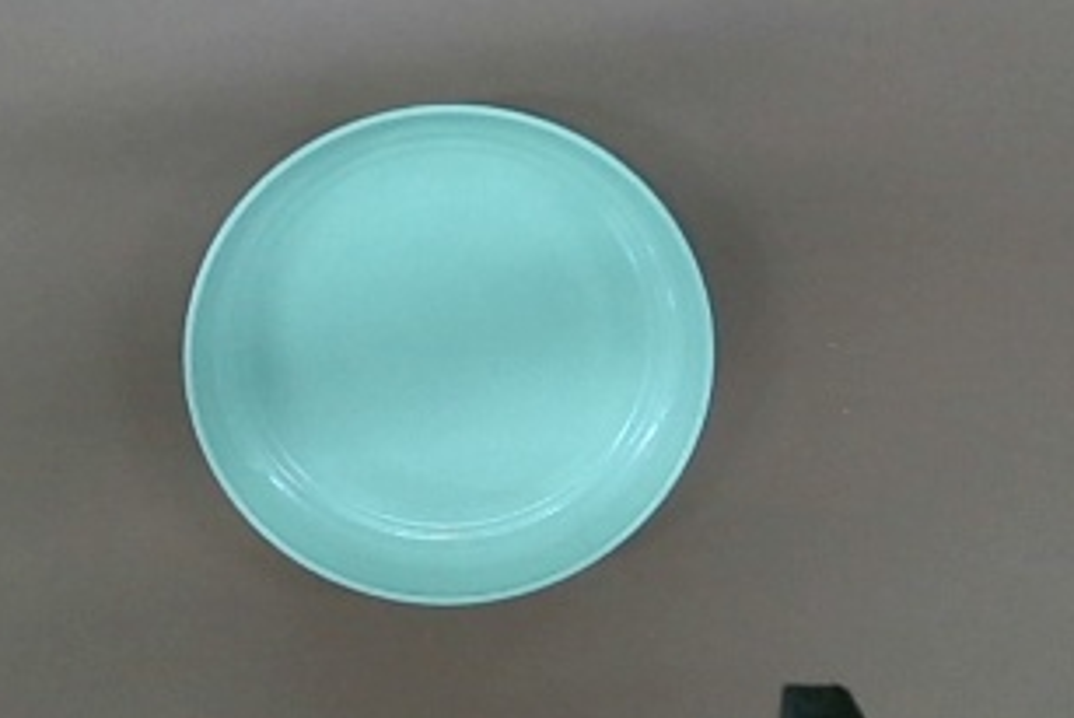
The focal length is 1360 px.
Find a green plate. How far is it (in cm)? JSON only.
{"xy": [446, 320], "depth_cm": 52.4}
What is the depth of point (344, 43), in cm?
50.4
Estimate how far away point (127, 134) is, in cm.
50.8
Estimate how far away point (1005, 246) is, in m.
0.535
